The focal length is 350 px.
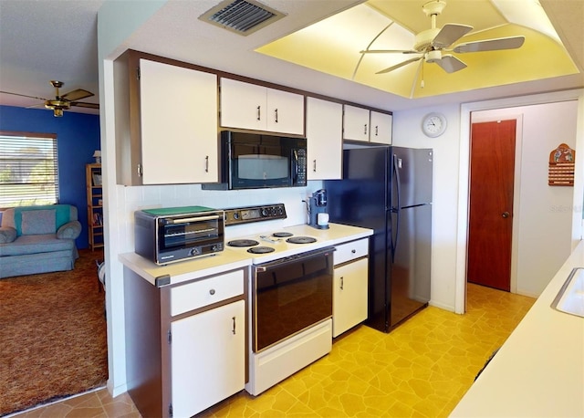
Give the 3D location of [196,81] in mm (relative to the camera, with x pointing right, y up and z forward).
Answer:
(-607, 810, 2250)

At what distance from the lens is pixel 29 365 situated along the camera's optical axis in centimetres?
266

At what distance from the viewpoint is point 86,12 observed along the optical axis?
2145mm

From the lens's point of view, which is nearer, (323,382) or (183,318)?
(183,318)

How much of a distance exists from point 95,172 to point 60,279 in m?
2.16

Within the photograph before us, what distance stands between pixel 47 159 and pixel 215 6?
19.0ft

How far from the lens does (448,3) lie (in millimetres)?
2213

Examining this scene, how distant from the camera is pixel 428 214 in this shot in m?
3.64

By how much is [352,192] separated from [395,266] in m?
0.78

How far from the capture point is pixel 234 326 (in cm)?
214

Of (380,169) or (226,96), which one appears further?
(380,169)

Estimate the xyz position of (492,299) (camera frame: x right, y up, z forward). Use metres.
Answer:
(2.25, -1.02, 3.97)

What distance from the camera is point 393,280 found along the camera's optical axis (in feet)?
10.4

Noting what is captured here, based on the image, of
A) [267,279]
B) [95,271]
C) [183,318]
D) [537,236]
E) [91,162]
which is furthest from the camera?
[91,162]

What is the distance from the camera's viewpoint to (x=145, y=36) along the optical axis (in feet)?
5.84

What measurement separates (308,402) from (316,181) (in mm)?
2002

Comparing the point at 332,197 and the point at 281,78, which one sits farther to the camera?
the point at 332,197

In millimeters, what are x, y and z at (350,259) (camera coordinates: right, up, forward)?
(498, -429, 2992)

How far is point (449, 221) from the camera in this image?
3.62m

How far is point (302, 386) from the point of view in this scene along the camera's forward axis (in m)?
2.39

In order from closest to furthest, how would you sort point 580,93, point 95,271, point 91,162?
point 580,93 < point 95,271 < point 91,162

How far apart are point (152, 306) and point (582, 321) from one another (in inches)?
76.7

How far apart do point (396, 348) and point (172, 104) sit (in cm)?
250
